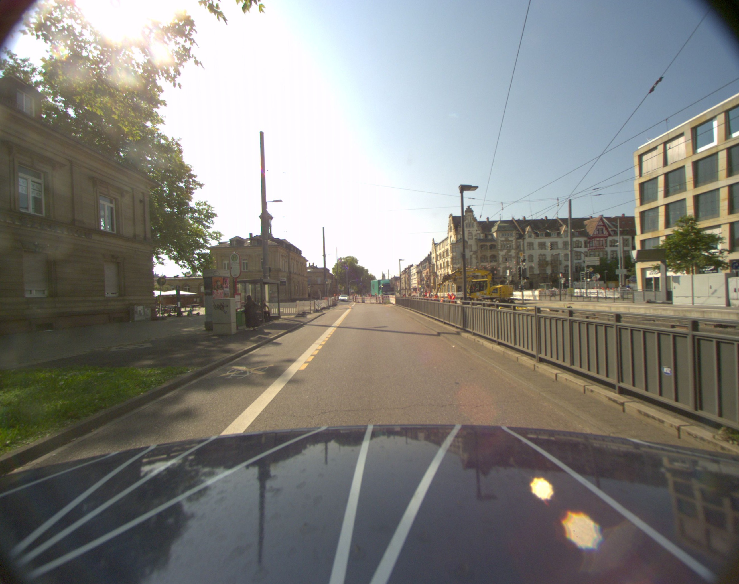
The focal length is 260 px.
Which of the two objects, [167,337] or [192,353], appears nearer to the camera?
[192,353]

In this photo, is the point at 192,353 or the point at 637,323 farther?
the point at 637,323

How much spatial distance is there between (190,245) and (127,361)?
23.9 meters

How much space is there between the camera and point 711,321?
10.3 m

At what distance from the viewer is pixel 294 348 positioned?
851 cm

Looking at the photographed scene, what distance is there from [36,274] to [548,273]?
296ft

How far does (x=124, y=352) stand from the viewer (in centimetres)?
822

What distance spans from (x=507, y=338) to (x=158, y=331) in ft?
50.1

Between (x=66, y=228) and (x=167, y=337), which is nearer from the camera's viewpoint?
(x=167, y=337)

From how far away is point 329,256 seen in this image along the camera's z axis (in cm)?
4641

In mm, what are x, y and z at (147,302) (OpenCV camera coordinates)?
(-15263, 497, 17710)

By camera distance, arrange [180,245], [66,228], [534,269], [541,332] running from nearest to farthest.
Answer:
[541,332]
[66,228]
[180,245]
[534,269]

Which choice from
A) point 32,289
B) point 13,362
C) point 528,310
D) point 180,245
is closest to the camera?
point 13,362

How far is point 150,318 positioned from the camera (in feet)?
57.9

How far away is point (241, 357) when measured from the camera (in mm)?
7276

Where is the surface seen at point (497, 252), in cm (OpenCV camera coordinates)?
(3521, -1173, 7235)

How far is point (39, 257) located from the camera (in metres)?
12.3

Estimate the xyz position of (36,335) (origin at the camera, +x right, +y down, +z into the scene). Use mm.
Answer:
(-14864, 1816, 11548)

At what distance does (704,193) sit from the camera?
27742mm

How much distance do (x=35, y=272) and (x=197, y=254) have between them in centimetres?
1439

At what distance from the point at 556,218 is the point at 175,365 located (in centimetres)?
9911

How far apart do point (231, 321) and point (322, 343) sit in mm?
4113

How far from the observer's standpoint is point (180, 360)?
6957 millimetres
